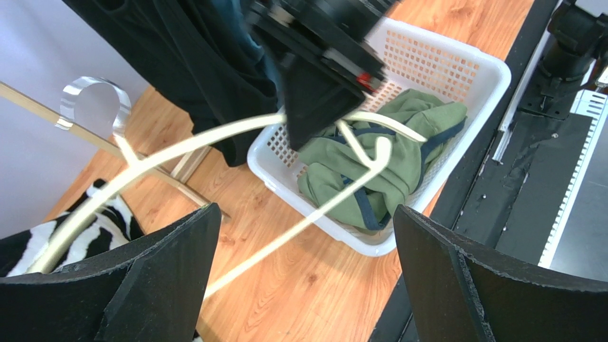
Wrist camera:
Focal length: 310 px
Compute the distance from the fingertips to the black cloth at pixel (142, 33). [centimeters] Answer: About 36.6 cm
